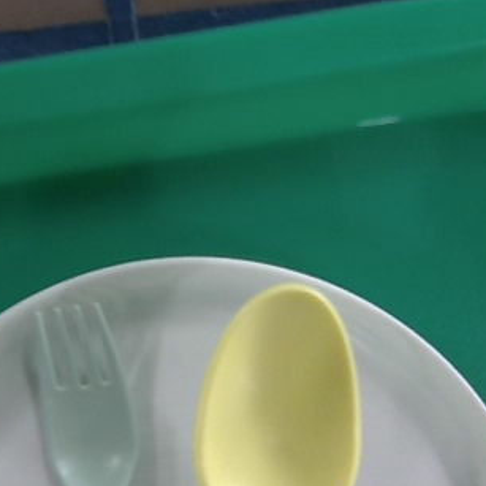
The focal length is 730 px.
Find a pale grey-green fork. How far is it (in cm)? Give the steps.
Location: (91, 456)
Edges: (58, 483), (135, 466)
Size in the image = √((135 - 58)² + (483 - 466)²) = 79 px
Actual size ≈ 2.2 cm
Depth = focal length · actual size / size in the image = 730 · 2.2 / 79 = 20.3 cm
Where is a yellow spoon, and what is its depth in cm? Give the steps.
Location: (277, 431)
Edges: (195, 463), (360, 463)
Size in the image = 360 - 195 = 165 px
Actual size ≈ 3.5 cm
Depth = focal length · actual size / size in the image = 730 · 3.5 / 165 = 15.5 cm
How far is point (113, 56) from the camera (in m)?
0.18
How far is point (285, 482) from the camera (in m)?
0.15
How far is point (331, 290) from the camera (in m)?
0.19
